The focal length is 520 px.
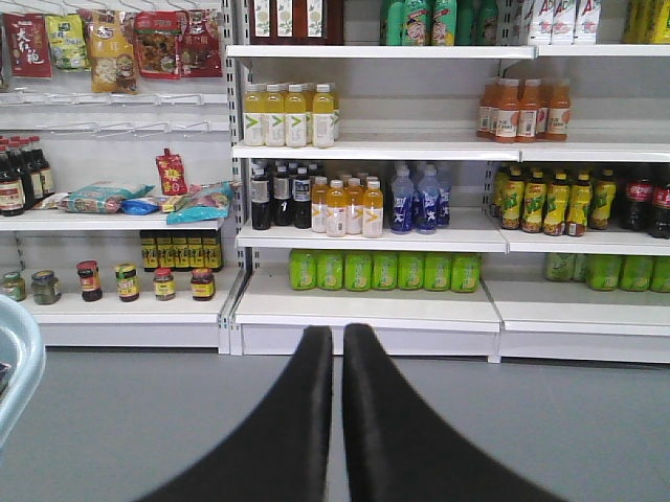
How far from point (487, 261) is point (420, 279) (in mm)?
289

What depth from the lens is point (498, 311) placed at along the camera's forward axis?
166.5 centimetres

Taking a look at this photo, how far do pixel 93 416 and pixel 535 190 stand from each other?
1522 mm

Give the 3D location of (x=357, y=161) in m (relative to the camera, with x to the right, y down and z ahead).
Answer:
(0.090, -0.256, 1.818)

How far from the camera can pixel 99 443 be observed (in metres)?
1.417

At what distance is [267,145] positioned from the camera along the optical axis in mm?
1628

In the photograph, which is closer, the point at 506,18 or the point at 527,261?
the point at 506,18

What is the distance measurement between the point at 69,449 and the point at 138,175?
995mm

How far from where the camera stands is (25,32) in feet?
5.878

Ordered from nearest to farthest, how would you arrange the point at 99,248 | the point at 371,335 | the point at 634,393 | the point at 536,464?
the point at 371,335 < the point at 536,464 < the point at 634,393 < the point at 99,248

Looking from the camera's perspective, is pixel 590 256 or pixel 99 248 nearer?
pixel 590 256

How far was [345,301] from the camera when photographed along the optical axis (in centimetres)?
181.6

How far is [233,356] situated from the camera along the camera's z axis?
5.903 feet

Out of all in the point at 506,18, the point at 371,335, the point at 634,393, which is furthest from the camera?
the point at 506,18

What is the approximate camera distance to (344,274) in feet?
6.165

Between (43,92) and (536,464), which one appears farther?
(43,92)

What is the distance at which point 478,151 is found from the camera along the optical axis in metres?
1.581

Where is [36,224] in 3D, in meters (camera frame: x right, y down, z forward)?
(-0.959, -0.032, 1.698)

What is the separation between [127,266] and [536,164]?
145.8 cm

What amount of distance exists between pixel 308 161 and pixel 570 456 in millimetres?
1178

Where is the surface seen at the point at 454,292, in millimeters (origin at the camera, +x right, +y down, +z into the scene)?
(438, 208, 1845)

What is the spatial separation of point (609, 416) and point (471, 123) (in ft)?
3.382

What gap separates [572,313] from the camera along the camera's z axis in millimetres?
1655
